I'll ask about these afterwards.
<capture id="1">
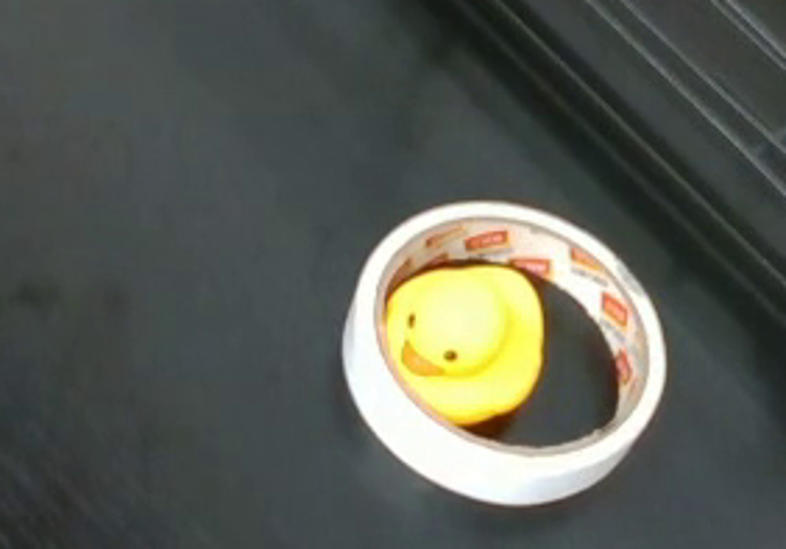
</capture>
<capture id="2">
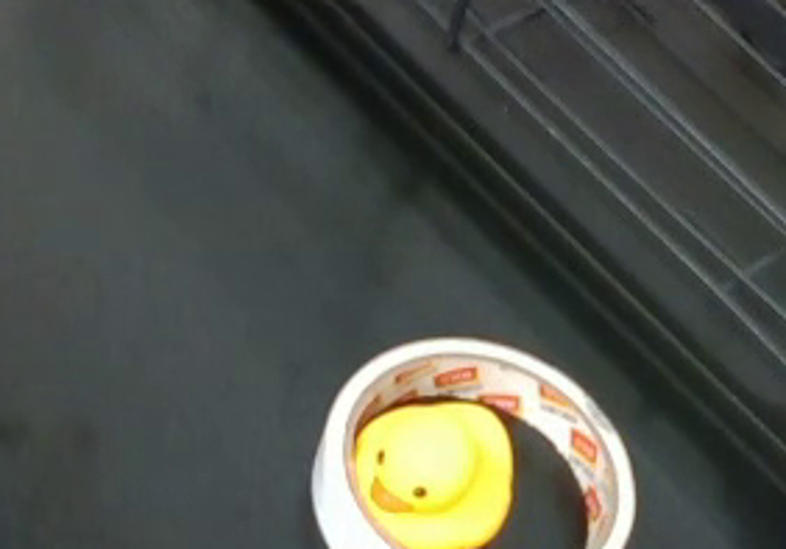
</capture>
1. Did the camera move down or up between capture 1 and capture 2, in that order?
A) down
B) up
B) up
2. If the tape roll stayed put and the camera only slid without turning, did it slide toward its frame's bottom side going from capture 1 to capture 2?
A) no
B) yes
A) no
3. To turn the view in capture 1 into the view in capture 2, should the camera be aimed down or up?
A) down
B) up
B) up
